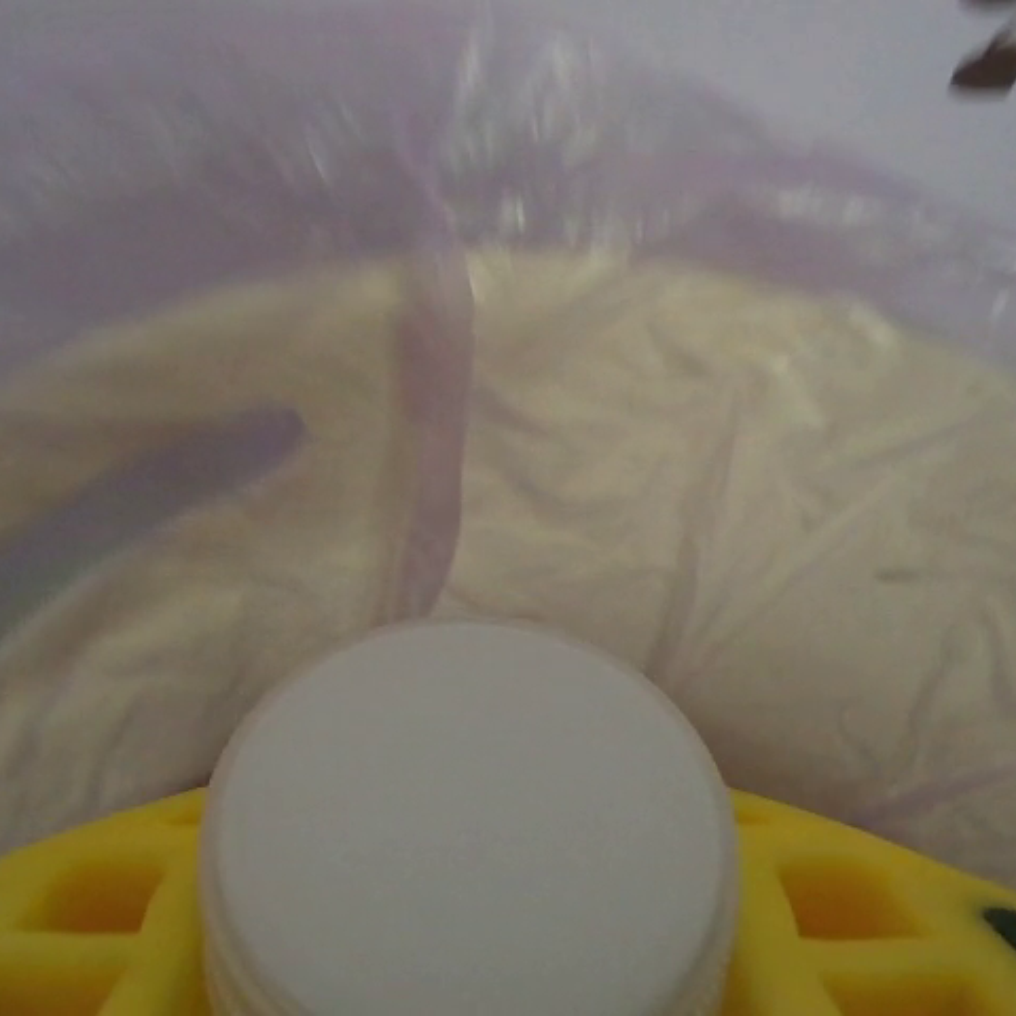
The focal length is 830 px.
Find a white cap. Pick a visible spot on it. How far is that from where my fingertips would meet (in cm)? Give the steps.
Where the fingertips would meet: at (460, 767), depth ≈ 9.5 cm
White cap: at (466, 815), depth ≈ 6.3 cm
Forward = object depth − fingertip depth = 6.3 − 9.5 = -3.2 cm
Right of the fingertips ≈ 0.0 cm
Down from the fingertips ≈ -0.6 cm
Distance = √(forward² + right² + down²) = √((-3.2)² + 0.0² + (-0.6)²) = 3.3 cm
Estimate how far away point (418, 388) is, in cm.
16.1
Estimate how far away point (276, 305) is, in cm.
13.4
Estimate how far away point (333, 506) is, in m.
0.189
